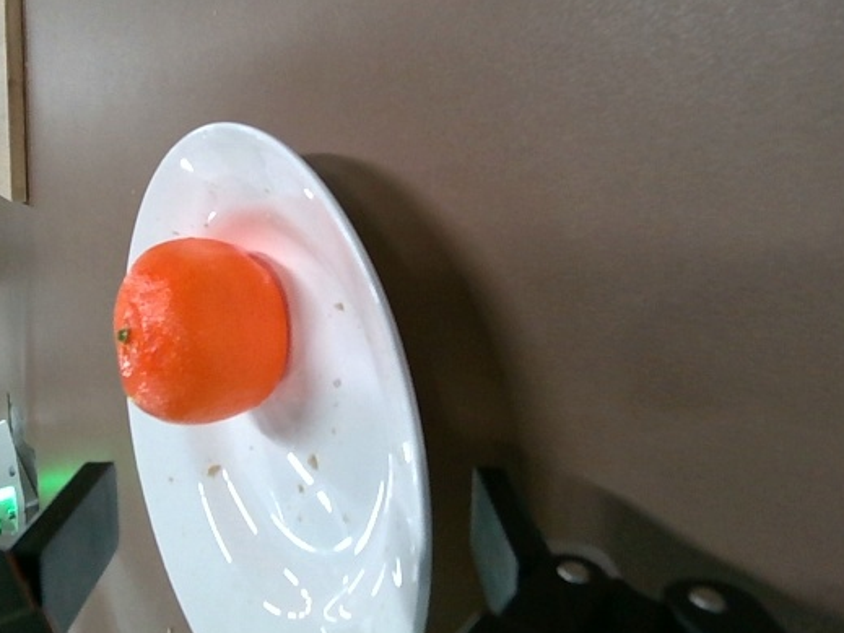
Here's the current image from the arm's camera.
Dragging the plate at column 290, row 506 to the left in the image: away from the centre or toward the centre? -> away from the centre
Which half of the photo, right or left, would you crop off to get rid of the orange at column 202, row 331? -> left
